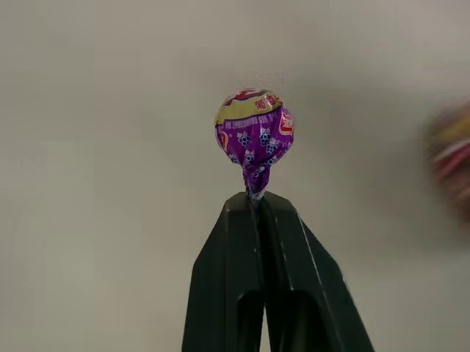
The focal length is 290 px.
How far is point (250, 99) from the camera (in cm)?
9.1
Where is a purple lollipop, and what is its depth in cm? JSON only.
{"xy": [255, 133], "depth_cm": 8.7}
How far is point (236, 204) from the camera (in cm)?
8.5
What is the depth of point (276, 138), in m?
0.088
